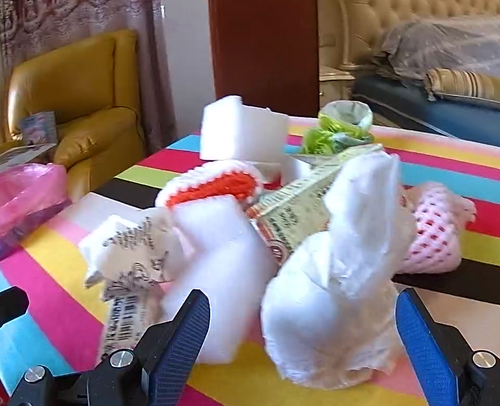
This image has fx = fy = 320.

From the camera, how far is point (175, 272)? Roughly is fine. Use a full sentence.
Point (175, 272) lies at roughly 20 cm from the camera.
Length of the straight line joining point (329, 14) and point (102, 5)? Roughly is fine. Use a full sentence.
The estimated distance from point (102, 5) to point (329, 14) is 136 cm.
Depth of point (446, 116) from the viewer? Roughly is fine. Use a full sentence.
Point (446, 116) is at a depth of 105 cm.
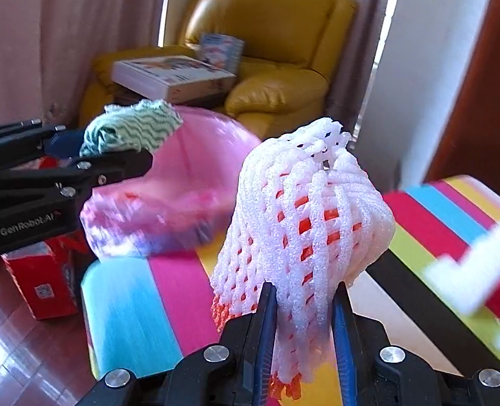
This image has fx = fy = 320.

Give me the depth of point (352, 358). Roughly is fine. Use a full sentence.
The camera is separated from point (352, 358) by 7 cm.
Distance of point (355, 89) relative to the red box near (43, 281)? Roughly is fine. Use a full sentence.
Point (355, 89) lies at a distance from the red box near (43, 281) of about 160 cm.
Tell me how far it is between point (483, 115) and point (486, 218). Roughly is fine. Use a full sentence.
The vector from point (483, 115) to point (486, 218) has a length of 30 cm.
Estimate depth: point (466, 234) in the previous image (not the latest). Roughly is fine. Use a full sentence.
Seen from the camera, point (466, 234) in the previous image (not the latest) lies at a depth of 24 cm.
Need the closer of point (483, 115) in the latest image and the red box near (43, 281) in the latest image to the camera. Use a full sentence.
Between the red box near (43, 281) in the latest image and point (483, 115) in the latest image, the nearer to the camera turns out to be point (483, 115) in the latest image.
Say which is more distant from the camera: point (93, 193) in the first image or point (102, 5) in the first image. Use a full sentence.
For point (93, 193) in the first image versus point (102, 5) in the first image, the deeper object is point (102, 5) in the first image.
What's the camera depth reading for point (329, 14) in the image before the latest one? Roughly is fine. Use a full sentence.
The distance from the camera to point (329, 14) in the image before the latest one is 171 cm.
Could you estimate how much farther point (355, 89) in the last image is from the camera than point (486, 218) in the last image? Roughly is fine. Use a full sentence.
Along the optical axis, point (355, 89) in the last image is offset behind point (486, 218) in the last image by 119 cm.
